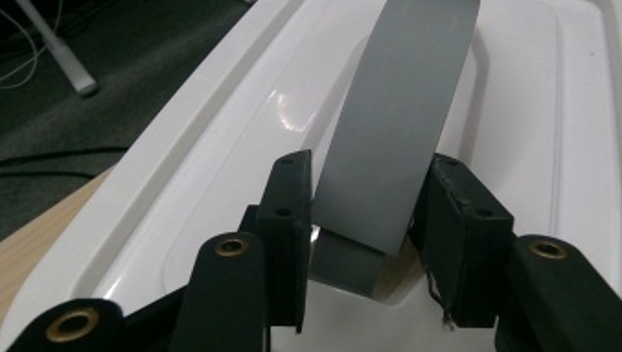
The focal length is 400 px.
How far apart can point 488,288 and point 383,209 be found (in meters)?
0.030

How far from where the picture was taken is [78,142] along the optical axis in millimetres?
1309

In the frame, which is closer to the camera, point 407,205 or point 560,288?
point 560,288

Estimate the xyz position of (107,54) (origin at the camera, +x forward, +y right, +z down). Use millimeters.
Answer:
(1598, -806, -483)

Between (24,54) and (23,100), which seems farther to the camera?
(24,54)

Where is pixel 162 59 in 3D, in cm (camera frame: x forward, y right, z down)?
(152.1, -56.0, -44.0)

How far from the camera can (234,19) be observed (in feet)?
5.345

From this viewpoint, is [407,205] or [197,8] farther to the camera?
[197,8]

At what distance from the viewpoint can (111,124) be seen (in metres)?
1.338

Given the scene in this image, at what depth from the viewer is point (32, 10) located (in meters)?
1.472

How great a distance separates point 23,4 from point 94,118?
520 mm

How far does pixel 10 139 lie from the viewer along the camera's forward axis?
137.2 cm

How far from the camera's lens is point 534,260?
2.58 inches

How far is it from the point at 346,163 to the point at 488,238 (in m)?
0.038

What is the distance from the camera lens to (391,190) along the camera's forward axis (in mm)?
96

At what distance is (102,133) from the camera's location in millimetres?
1321

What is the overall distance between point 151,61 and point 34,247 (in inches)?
54.49
